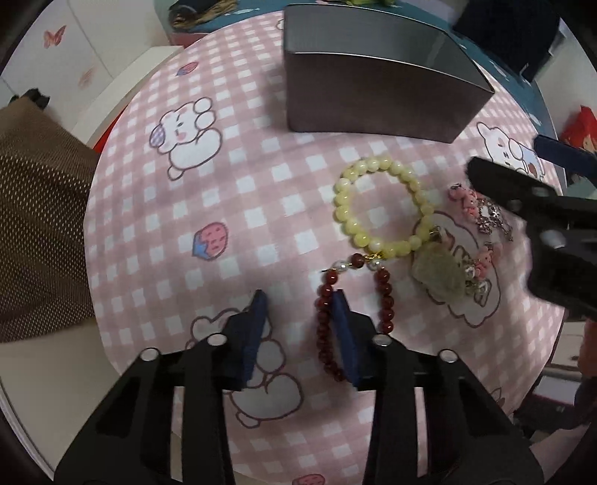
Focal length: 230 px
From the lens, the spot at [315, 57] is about 88 millimeters away.
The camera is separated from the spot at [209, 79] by 168 millimeters.
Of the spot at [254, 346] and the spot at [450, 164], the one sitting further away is the spot at [450, 164].
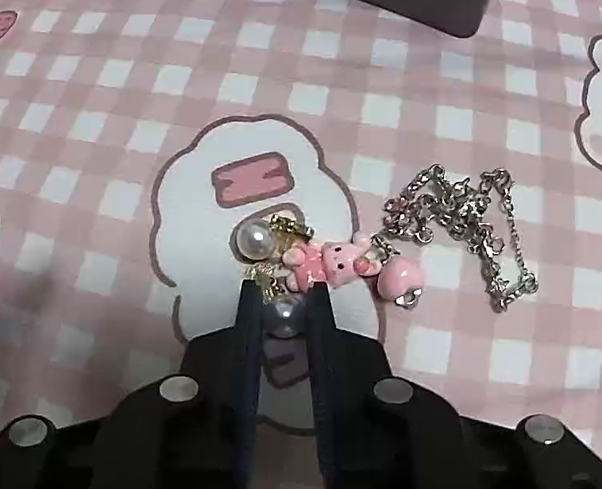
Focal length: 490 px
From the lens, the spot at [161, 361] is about 129 millimeters away.
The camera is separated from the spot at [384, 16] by 166 millimeters.
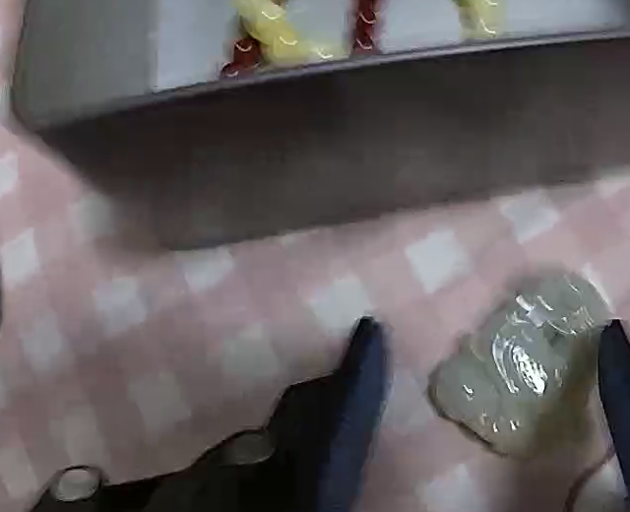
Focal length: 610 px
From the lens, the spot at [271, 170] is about 95 millimeters away.
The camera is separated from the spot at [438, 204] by 129 millimeters.
